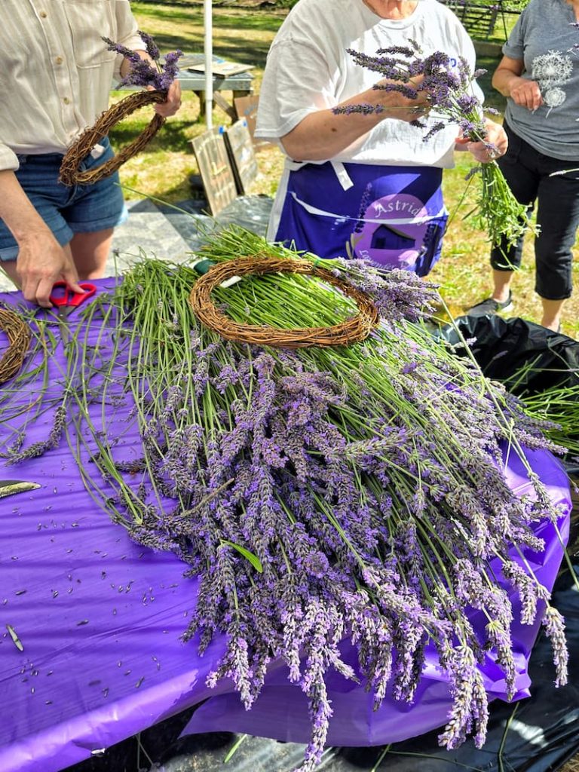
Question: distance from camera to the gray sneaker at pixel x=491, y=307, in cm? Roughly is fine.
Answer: 276

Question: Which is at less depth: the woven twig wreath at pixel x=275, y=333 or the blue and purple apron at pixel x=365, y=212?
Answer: woven twig wreath

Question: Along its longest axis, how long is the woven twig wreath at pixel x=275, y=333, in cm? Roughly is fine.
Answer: 31

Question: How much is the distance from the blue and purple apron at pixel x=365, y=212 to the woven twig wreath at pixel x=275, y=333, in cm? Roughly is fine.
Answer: 66

